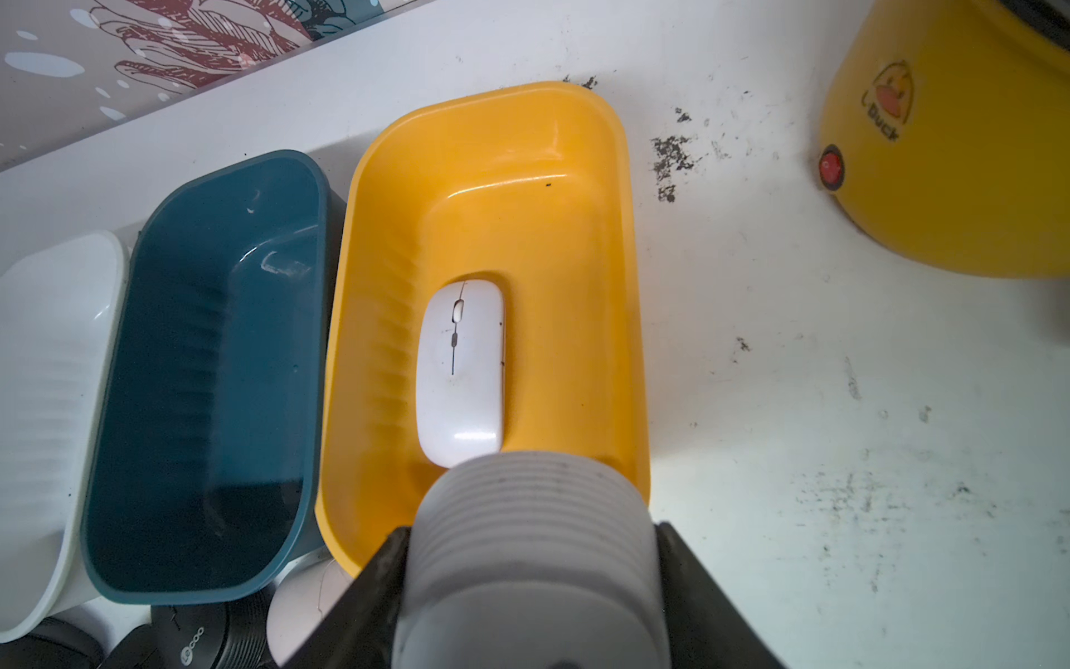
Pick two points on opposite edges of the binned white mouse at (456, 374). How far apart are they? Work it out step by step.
Real size ≈ 5.5 cm
Edge pixels: (417, 374), (504, 374)
Apparent size = 504 - 417 = 87 px
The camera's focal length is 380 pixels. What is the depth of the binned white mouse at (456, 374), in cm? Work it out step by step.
Depth = focal length × real size / apparent size = 380 × 5.5 / 87 = 24.0 cm
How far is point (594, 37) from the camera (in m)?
0.294
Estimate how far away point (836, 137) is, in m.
0.200
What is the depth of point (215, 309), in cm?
30.0
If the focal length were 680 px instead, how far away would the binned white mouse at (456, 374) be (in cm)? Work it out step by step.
Depth = focal length × real size / apparent size = 680 × 5.5 / 87 = 43.0 cm
